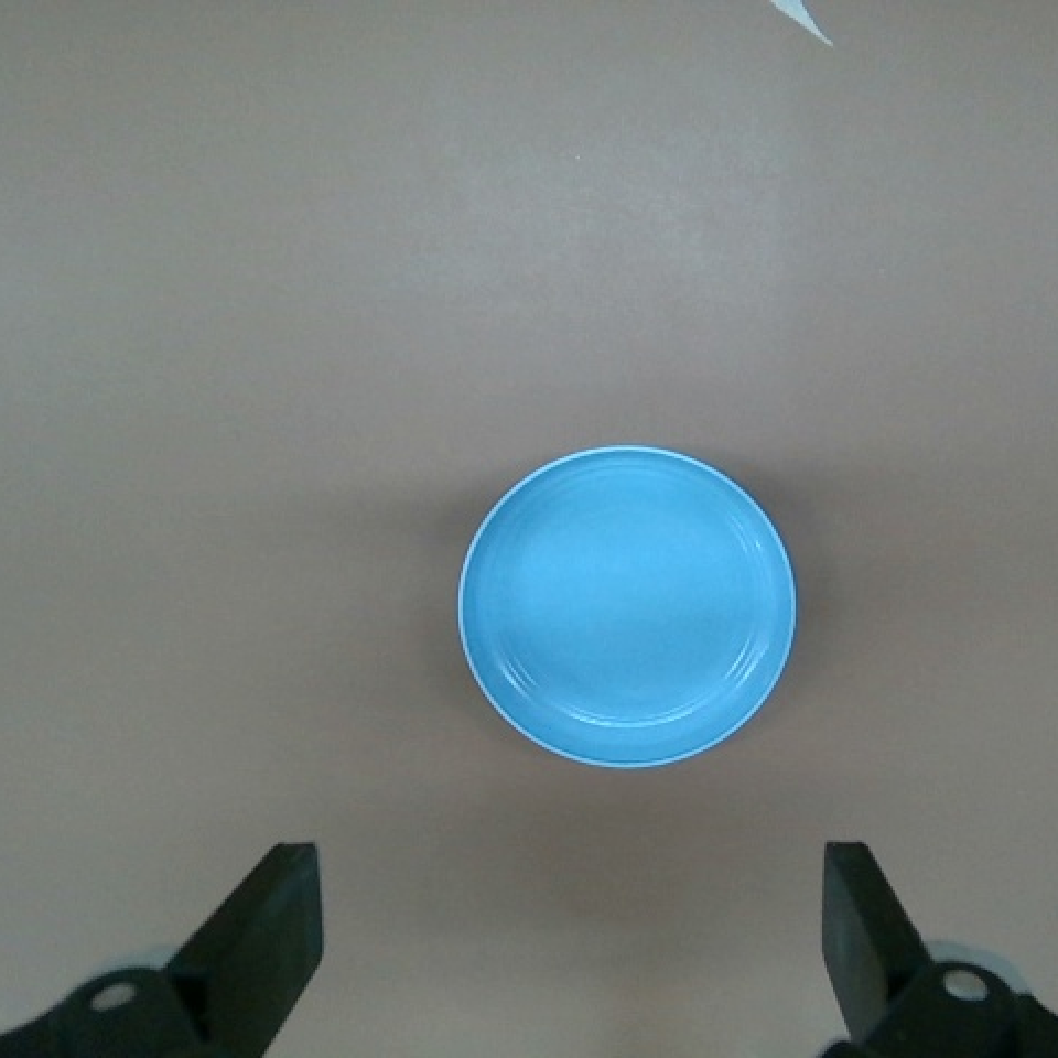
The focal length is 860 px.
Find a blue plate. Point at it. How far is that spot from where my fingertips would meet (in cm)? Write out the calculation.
Where the fingertips would meet: pixel (574, 861), depth ~ 16.4 cm
Blue plate: pixel (629, 600), depth ~ 51.8 cm
Ahead = object depth - fingertip depth = 51.8 - 16.4 = 35.4 cm
Right of the fingertips ~ 1.1 cm
Down from the fingertips ~ -2.5 cm
Straight-line distance = sqrt(ahead**2 + right**2 + down**2) = sqrt(35.4**2 + 1.1**2 + (-2.5)**2) = 35.5 cm
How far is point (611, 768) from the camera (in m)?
0.550
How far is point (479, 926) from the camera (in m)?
0.577
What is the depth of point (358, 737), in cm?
54.4
